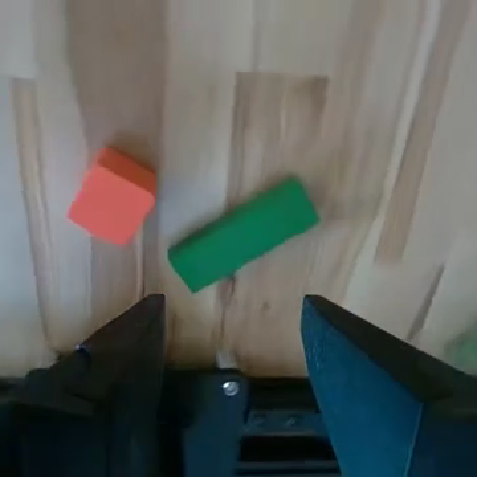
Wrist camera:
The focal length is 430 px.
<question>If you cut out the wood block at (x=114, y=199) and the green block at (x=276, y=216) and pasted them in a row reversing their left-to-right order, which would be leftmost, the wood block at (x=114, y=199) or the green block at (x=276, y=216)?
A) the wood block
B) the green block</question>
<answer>B)</answer>
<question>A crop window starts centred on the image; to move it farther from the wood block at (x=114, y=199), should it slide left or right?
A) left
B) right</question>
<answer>B)</answer>
